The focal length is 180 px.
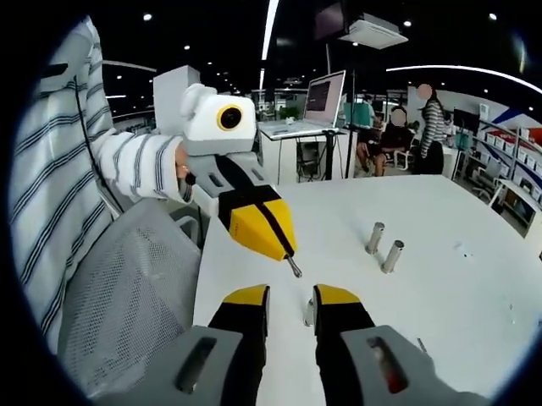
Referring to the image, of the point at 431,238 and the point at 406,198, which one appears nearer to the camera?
the point at 431,238

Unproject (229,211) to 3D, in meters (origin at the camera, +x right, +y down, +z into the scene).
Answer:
(-0.038, 0.003, 0.127)

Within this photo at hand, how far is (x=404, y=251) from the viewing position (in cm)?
31.0

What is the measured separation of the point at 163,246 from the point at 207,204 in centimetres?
21.1

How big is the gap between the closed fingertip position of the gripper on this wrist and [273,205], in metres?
0.067

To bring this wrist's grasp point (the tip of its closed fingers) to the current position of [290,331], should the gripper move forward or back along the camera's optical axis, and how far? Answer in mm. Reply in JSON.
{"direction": "forward", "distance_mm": 76}

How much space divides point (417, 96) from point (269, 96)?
4593 mm

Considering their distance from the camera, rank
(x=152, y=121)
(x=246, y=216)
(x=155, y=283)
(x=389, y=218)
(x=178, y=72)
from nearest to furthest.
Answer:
1. (x=246, y=216)
2. (x=155, y=283)
3. (x=389, y=218)
4. (x=178, y=72)
5. (x=152, y=121)

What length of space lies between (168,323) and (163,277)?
8.1cm

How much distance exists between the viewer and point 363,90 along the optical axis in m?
1.491

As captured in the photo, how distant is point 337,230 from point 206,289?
29.7 centimetres

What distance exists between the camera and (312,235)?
0.379 meters

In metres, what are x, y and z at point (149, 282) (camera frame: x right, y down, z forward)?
(-0.209, 0.119, 0.205)

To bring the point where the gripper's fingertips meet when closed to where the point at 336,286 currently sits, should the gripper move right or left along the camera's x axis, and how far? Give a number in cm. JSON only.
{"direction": "right", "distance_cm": 8.4}

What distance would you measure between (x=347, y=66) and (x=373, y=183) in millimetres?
1713

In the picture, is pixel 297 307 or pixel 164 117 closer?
pixel 297 307

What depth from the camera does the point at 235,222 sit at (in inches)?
4.95

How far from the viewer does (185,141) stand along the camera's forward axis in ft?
0.511

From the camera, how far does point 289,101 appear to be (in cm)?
456.8

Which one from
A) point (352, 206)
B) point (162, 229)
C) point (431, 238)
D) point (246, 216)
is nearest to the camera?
point (246, 216)

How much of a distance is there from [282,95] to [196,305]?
5.448 m

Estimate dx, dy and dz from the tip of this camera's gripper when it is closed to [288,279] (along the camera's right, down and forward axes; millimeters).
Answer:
(6, 60, 157)

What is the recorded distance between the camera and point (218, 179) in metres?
0.149

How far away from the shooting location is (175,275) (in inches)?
10.33

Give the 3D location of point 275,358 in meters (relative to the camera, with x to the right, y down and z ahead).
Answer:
(-0.009, 0.192, 0.166)

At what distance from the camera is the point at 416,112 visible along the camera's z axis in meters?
3.726

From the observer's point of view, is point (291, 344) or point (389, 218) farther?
point (389, 218)
